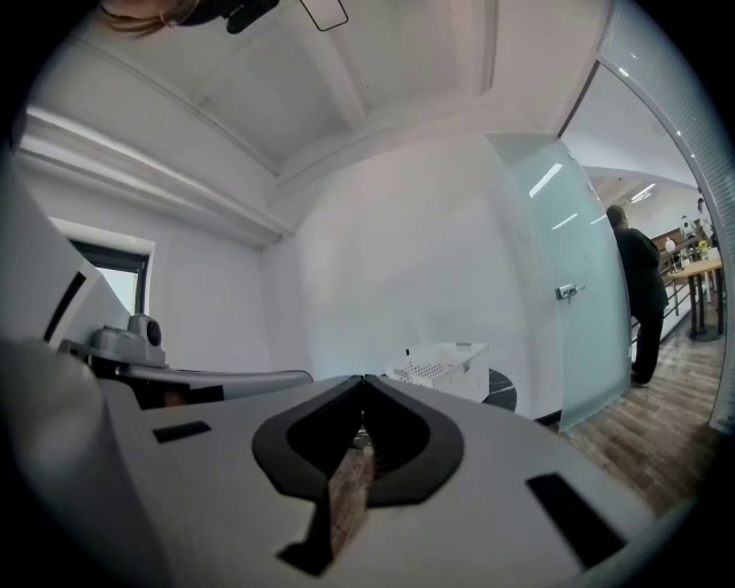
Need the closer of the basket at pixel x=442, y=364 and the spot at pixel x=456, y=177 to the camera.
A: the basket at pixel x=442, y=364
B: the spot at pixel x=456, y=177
A
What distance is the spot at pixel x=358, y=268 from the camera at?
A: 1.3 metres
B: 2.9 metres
A
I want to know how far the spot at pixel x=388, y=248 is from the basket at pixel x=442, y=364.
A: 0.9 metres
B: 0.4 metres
A
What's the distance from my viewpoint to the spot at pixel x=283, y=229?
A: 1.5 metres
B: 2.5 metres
A
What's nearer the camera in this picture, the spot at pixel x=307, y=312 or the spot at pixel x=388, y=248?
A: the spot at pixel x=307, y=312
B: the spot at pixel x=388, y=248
B
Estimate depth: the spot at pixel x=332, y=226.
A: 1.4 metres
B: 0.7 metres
A
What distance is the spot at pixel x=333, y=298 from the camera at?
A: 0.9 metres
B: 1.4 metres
B
